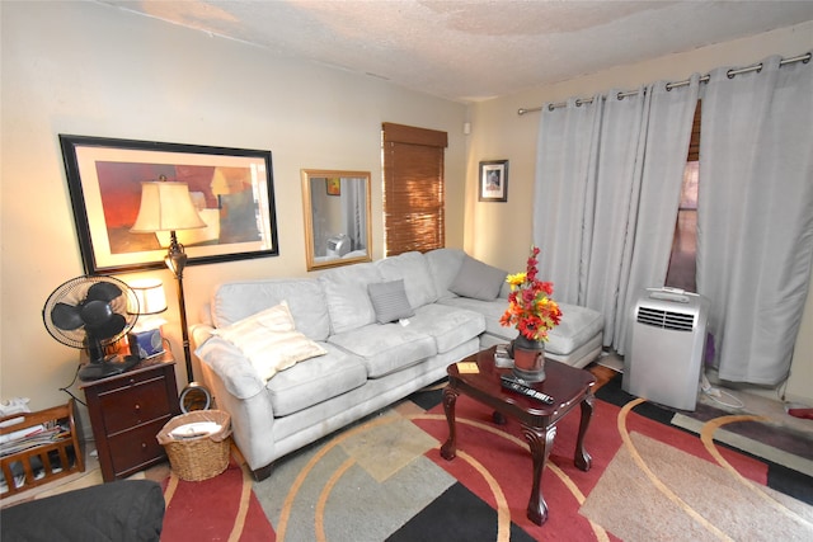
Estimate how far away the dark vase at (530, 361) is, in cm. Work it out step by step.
Edge pixels: (526, 338), (526, 381)
Real size ≈ 22.6 cm
Apparent size = 381 − 338 = 43 px
Focal length ≈ 360 px
Distance = focal length × real size ÷ apparent size = 360 × 22.6 ÷ 43 = 189.2 cm
